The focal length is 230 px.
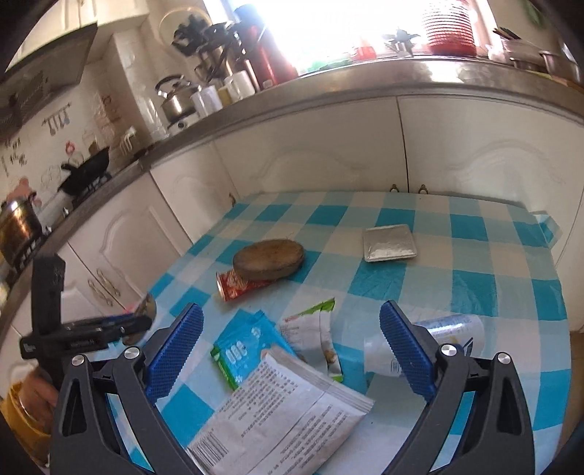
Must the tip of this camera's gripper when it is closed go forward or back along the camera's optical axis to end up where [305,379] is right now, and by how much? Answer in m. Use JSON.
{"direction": "forward", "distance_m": 0.020}

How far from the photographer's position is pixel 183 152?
543 mm

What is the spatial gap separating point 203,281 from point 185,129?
378 millimetres

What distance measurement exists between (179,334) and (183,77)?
100.2 cm

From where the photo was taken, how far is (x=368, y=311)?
0.204 meters

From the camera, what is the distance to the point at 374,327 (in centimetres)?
18.8

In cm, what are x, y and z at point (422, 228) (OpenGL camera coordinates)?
(17.3, 1.8, -26.8)

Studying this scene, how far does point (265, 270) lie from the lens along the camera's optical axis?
0.256m

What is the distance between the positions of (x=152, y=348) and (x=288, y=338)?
137 millimetres

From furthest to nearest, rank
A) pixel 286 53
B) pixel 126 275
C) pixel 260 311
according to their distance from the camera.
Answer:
1. pixel 126 275
2. pixel 286 53
3. pixel 260 311

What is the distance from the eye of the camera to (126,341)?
0.193 m

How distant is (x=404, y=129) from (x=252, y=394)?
38.2 cm

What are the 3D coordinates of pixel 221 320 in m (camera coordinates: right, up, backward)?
(-0.086, -0.094, -0.249)

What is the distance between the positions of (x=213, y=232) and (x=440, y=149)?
1.446 ft

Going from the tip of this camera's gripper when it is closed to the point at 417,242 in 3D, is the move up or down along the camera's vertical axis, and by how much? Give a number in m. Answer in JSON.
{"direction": "up", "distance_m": 0.036}

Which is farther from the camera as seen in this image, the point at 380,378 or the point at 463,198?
the point at 463,198

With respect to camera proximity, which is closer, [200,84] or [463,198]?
[463,198]

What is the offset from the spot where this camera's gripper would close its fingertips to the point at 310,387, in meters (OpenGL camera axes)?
(0.011, -0.071, -0.013)

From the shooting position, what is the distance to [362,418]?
11.4 centimetres

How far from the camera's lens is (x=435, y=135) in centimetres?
26.2

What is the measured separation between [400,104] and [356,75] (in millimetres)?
79

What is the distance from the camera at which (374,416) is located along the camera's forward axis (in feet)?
0.408

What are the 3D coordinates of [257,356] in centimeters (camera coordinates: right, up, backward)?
(-3.2, -10.4, -18.4)

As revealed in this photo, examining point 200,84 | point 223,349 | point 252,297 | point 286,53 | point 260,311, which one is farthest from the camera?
point 200,84

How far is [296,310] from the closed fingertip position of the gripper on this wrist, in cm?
10.9

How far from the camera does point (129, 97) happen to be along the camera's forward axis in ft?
2.442
